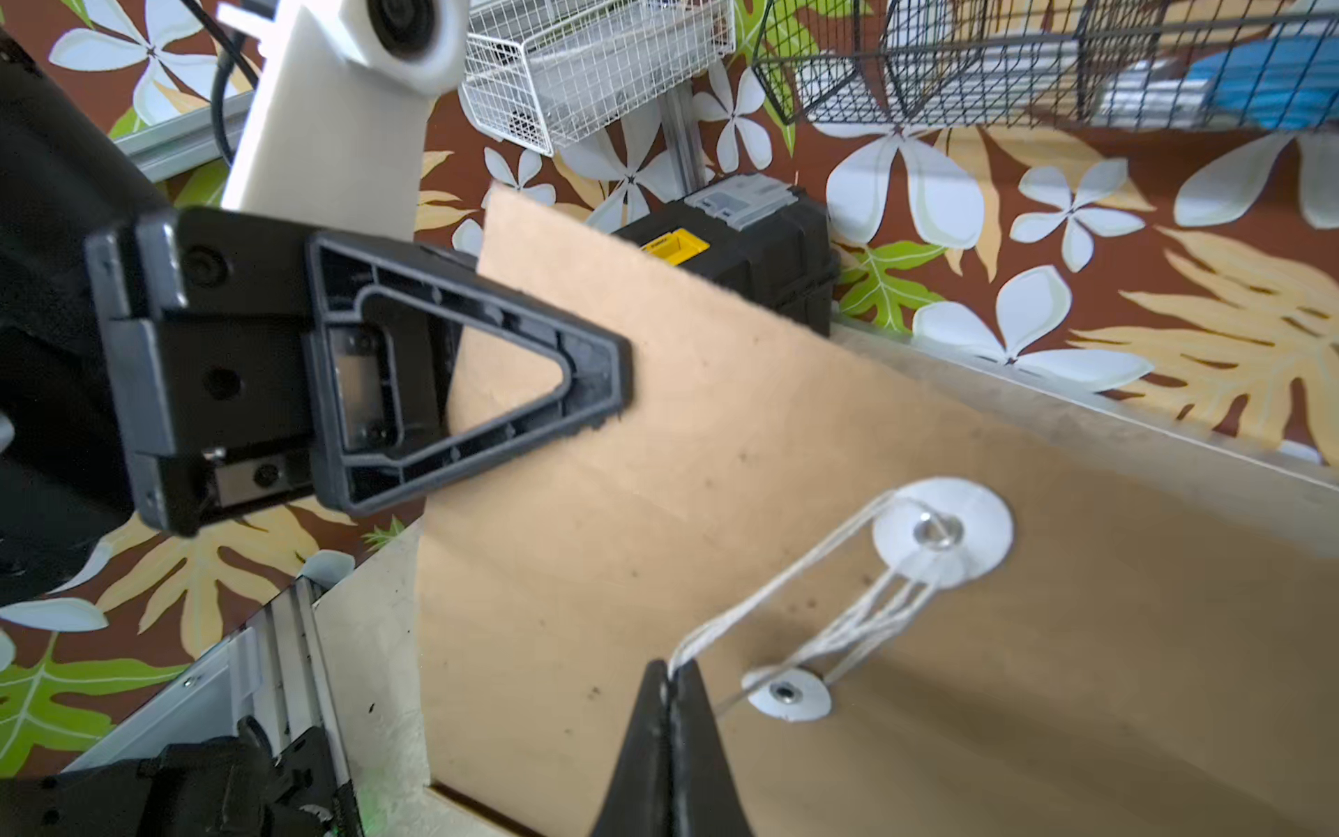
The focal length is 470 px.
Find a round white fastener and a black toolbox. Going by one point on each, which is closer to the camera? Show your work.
Round white fastener: pixel (946, 547), depth ≈ 9.0 cm
Black toolbox: pixel (746, 231), depth ≈ 50.4 cm
Depths: 9.0 < 50.4
Closer: round white fastener
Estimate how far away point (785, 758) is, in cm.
13.8
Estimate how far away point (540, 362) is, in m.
0.112
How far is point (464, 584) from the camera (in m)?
0.148
